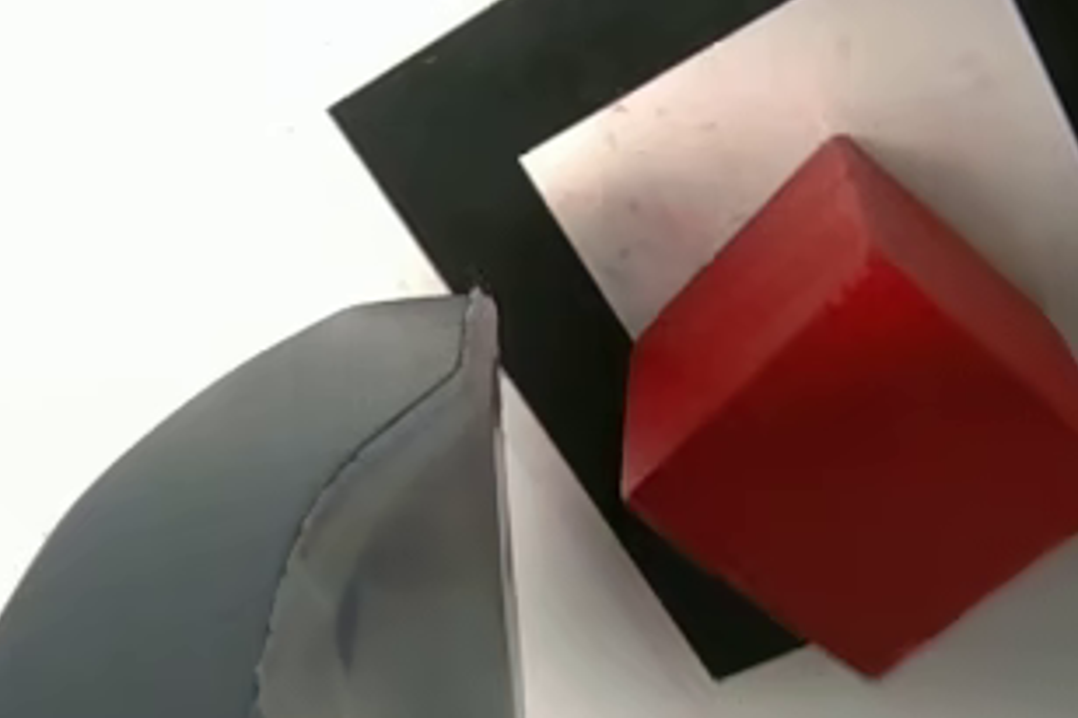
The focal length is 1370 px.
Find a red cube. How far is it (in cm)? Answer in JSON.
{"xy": [866, 432], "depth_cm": 14.7}
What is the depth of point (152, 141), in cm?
18.3
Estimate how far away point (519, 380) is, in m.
0.19
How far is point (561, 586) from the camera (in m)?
0.21
